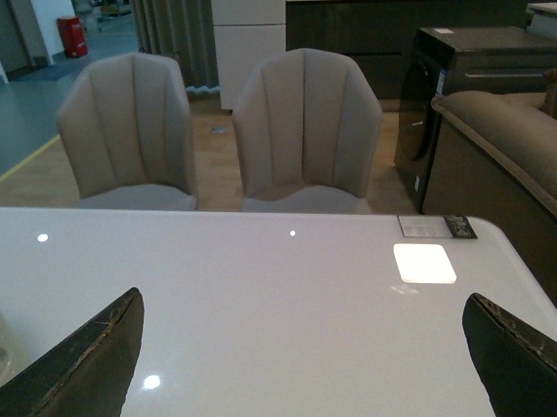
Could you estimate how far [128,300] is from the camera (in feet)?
0.299

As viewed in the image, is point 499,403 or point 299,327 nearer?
point 499,403

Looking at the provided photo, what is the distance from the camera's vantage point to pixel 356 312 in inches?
22.27

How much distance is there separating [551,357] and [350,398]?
1.372 feet

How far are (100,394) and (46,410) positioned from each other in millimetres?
16

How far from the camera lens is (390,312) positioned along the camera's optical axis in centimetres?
56.6

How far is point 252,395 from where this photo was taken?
0.445 meters

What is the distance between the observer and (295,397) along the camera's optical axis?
1.458 feet

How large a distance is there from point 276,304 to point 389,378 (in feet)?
0.620

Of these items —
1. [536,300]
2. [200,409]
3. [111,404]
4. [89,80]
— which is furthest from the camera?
[89,80]

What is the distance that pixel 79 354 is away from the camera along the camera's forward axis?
2.85 inches

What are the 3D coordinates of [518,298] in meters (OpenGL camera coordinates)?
(0.366, -0.137, -0.593)

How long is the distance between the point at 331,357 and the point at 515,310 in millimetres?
296

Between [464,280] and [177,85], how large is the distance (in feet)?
2.950

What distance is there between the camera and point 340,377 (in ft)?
1.540

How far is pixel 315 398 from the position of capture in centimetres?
44.4

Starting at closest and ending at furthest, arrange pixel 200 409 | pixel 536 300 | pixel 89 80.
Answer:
pixel 200 409 → pixel 536 300 → pixel 89 80

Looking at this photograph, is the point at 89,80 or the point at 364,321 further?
the point at 89,80

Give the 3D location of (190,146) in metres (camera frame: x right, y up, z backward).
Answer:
(-0.266, 0.185, -1.170)

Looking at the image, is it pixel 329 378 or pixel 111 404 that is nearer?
pixel 111 404

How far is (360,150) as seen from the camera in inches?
44.27

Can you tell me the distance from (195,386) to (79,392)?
0.427 m

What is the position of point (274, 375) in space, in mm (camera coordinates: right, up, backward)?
(-6, -204, -470)
